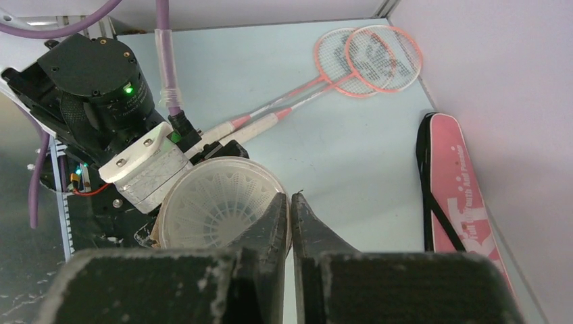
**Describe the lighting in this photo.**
Soft, fairly even, slightly dim

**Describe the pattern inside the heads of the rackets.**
The strings form a fine crisscross grid.

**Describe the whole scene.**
Two badminton rackets lie overlapping on a pale surface, with a pink and black case off to the right. On the left, a black robotic arm with purple cables is next to a round, translucent object. Dark gripper fingers reach in from the bottom edge.

**Which one's nearer to the gripper jaws — the point at (x=219, y=203) or the point at (x=169, y=203)?**
the point at (x=219, y=203)

